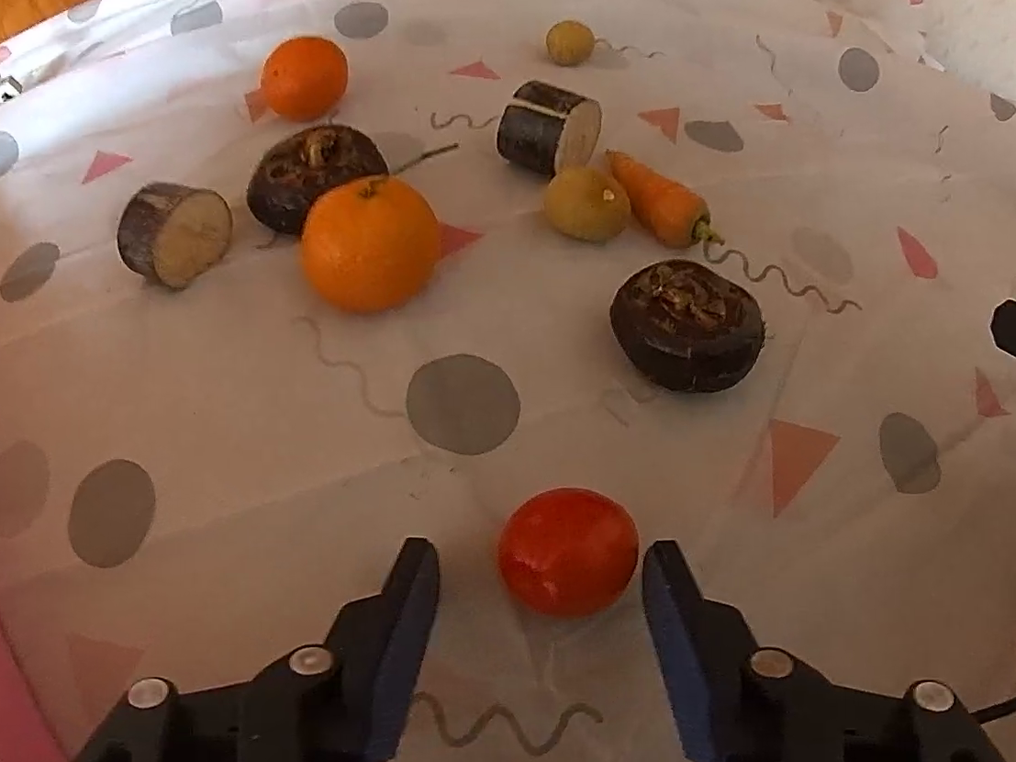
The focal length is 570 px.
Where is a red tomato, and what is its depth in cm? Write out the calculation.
Location: (570, 545)
Edge pixels: (569, 488), (569, 616)
Size in pixels = 616 - 488 = 128 px
Actual size ≈ 2.7 cm
Depth = focal length * actual size / size in pixels = 570 * 2.7 / 128 = 12.0 cm
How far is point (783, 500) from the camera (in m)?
0.146
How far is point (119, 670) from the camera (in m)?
0.098
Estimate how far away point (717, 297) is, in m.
0.154
